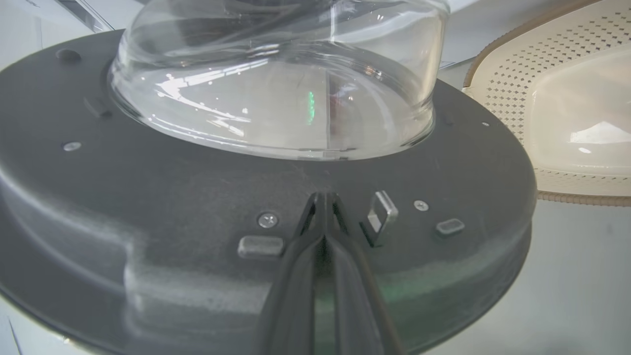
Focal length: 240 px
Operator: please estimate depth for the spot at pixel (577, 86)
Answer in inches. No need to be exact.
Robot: It's about 13 in away.
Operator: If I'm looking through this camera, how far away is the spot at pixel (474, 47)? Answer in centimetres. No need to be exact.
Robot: Roughly 44 cm from the viewpoint.
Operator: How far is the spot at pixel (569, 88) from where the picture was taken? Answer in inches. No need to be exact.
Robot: About 14 in from the camera.
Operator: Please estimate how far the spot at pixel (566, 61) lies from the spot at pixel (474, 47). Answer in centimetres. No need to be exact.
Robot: About 15 cm apart.
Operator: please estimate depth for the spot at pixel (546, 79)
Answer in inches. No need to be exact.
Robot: About 14 in.
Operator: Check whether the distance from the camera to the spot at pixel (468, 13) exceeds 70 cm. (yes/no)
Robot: No
